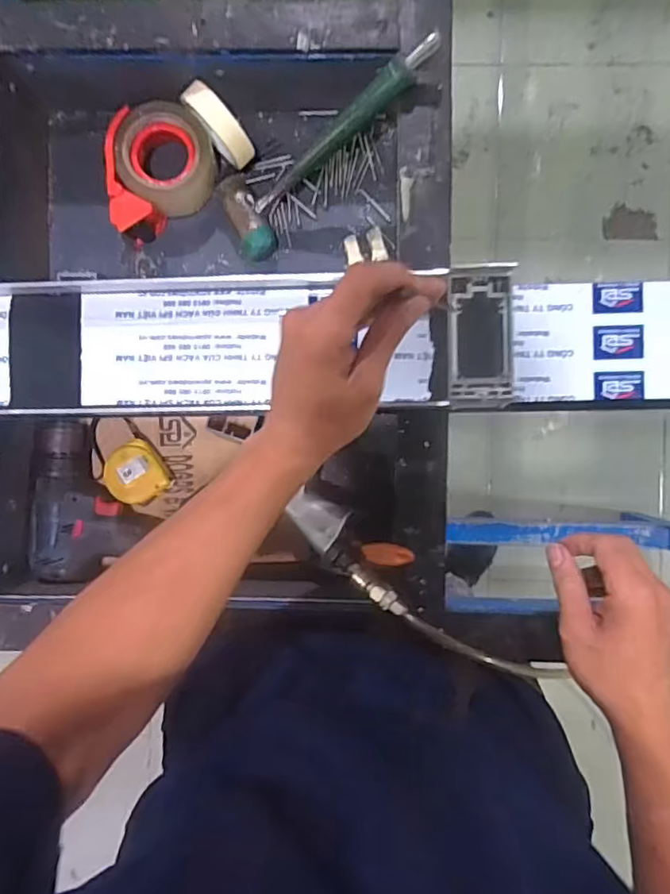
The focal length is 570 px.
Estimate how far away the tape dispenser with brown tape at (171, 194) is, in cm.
64.9
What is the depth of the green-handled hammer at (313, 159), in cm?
59.8
